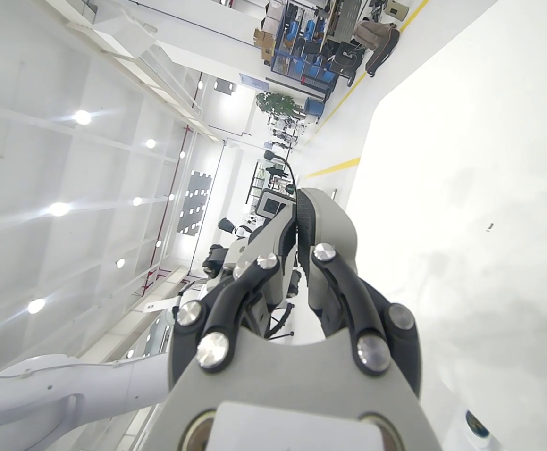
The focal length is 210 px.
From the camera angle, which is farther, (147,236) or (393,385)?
(147,236)

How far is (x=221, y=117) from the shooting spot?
7116 millimetres

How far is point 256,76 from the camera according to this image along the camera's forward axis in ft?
13.72

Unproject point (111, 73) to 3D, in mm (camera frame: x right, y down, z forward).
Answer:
(-3599, -3451, 4758)

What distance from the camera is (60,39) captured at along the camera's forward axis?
376.0 centimetres

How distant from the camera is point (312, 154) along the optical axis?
4.90m

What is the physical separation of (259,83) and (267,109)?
32.30 inches

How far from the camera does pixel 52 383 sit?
0.43 metres

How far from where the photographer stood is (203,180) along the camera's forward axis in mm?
7793

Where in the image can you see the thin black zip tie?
(293, 181)

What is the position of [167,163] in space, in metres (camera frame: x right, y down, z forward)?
(-3.535, -2.160, 7.293)

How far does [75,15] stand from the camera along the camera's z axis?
3.58 meters

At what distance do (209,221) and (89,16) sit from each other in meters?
5.62

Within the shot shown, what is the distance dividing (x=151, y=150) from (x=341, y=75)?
19.107 ft

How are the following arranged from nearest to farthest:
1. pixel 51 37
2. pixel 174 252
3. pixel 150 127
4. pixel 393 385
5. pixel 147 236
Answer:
1. pixel 393 385
2. pixel 51 37
3. pixel 150 127
4. pixel 147 236
5. pixel 174 252

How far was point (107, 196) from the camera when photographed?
550.1 cm

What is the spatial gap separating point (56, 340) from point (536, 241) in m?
7.23

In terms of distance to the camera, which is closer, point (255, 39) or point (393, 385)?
point (393, 385)
